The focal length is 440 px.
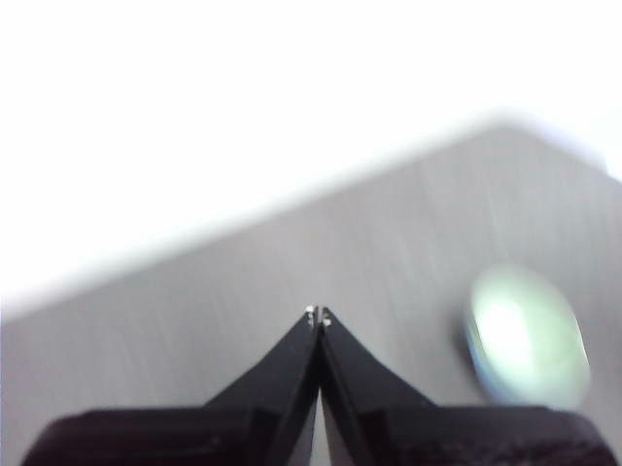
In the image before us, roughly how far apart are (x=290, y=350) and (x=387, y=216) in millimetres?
784

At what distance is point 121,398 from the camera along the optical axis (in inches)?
23.96

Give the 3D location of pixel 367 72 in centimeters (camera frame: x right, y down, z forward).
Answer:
(9.5, -30.9, 84.6)

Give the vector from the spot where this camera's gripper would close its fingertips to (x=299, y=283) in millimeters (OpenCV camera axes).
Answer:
(-31, 59, 620)

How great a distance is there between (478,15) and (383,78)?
245 millimetres

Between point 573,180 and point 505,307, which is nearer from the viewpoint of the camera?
point 505,307

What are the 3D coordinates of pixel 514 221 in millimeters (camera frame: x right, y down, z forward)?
(375, -23, 845)

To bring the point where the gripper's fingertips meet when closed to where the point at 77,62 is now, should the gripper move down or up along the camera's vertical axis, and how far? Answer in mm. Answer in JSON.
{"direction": "up", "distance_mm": 256}

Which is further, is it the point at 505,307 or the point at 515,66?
the point at 515,66

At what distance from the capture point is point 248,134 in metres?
0.790

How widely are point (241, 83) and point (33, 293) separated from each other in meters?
0.487

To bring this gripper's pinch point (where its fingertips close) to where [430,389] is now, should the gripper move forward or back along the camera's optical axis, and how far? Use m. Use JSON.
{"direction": "forward", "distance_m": 0.470}

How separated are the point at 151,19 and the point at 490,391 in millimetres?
679

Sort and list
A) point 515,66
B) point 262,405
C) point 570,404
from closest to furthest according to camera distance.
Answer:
point 262,405, point 570,404, point 515,66

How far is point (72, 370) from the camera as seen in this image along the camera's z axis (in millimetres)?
644

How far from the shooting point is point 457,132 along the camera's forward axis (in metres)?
1.076

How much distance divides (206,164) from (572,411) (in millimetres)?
666

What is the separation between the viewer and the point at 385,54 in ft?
2.773

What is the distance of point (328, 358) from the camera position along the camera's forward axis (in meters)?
0.100

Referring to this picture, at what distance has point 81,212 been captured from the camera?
27.78 inches

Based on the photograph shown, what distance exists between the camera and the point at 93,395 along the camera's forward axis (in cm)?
61.4

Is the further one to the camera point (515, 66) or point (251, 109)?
point (515, 66)

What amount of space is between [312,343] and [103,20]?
0.628 meters

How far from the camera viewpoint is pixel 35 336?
692mm

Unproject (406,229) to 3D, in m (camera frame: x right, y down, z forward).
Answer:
(0.169, -0.008, 0.840)

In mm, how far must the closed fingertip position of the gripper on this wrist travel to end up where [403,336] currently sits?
567

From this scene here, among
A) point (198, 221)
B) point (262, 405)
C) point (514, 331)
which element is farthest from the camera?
point (198, 221)
